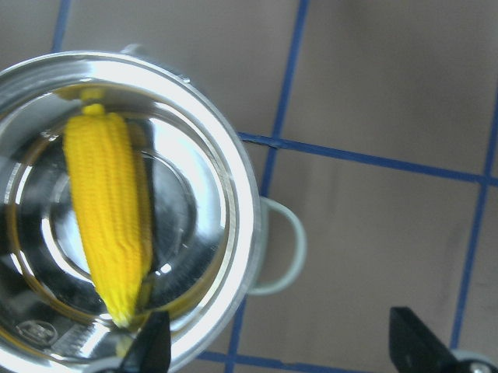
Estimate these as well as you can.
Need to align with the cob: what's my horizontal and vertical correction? left 120 mm; up 37 mm
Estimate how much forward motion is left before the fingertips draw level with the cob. ~122 mm
